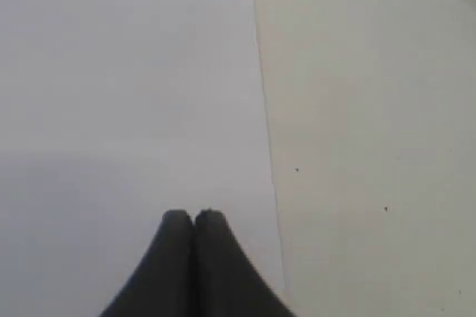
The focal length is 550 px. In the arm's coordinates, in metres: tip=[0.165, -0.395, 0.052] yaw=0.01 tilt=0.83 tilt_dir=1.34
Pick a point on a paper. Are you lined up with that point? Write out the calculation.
Paper: at (32, 63)
Spot straight below the gripper: (165, 271)
Gap right in the picture ~ -0.040 m
Gap up in the picture ~ 0.056 m
Picture right, in the arm's axes = (cos(yaw), sin(yaw)) = (cos(0.01), sin(0.01)) = (1.000, 0.010)
Picture up, in the arm's axes = (-sin(yaw), cos(yaw)) = (-0.010, 1.000)
Move = gap right * picture right + gap up * picture up = -0.040 * (1.000, 0.010) + 0.056 * (-0.010, 1.000) = (-0.041, 0.056) m
New position = tip + move = (0.165, -0.395) + (-0.041, 0.056) = (0.124, -0.339) m
Length of the move = sqrt((-0.041)**2 + 0.056**2) = 0.069 m
Lined up (within 0.02 m)? 0.069 >= 0.02, so no
